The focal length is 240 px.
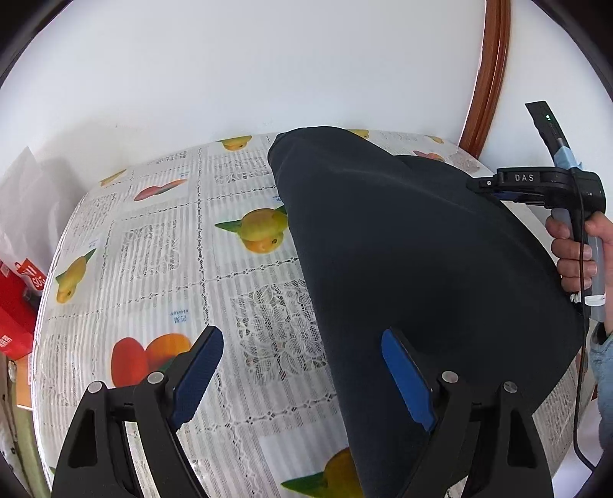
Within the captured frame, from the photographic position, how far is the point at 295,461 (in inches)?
4.27

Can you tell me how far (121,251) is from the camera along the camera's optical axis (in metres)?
0.205

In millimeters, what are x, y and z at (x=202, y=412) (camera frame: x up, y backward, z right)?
(-101, -125, -68)

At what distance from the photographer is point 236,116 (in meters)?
0.341

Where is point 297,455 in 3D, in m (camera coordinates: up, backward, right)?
(-0.121, -0.111, -0.004)

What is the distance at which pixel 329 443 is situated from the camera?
0.117m

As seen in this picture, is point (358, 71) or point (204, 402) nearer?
point (204, 402)

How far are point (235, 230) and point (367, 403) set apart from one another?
0.195 meters

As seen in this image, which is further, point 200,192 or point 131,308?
point 200,192

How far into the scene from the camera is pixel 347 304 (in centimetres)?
12.8

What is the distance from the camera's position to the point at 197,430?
0.381 ft

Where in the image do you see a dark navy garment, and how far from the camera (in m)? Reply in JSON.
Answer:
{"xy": [402, 249], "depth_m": 0.139}

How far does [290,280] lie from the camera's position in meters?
0.196

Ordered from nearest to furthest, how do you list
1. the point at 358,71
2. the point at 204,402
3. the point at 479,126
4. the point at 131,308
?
the point at 204,402, the point at 131,308, the point at 358,71, the point at 479,126

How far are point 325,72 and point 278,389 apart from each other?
1.537ft

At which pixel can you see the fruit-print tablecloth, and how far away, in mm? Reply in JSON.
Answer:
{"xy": [153, 249], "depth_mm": 210}

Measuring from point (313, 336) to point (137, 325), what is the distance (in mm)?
148

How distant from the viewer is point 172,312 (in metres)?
0.170

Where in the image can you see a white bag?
[26, 199]

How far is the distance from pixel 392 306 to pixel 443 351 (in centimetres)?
4.1
